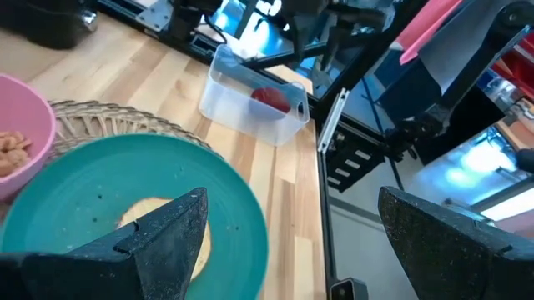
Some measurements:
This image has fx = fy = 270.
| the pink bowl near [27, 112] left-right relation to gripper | left |
